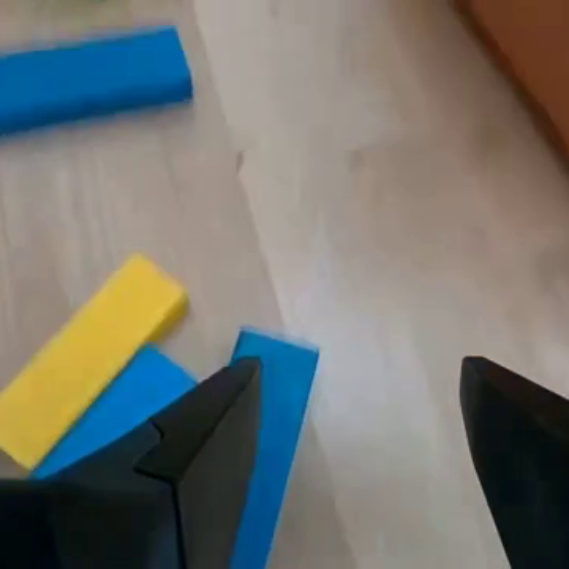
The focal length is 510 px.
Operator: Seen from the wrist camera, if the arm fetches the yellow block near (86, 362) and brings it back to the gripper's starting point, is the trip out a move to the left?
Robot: yes
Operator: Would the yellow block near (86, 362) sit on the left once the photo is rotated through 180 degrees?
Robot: no
